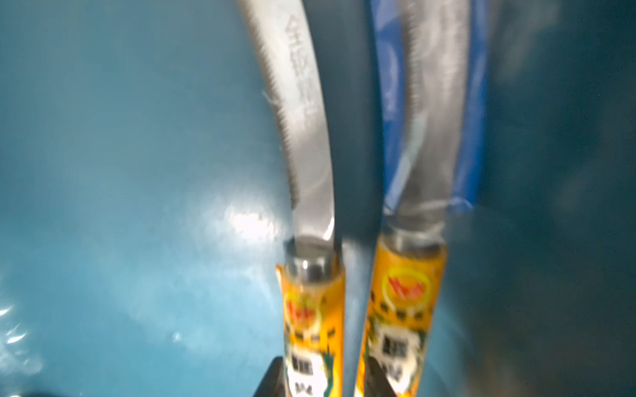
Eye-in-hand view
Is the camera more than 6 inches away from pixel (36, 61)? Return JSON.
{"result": false}
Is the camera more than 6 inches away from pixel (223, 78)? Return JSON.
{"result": false}
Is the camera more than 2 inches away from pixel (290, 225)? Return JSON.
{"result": true}
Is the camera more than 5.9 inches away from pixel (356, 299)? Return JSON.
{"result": false}
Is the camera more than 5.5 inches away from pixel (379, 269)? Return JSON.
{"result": false}
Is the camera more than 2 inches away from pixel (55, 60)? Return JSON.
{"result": true}
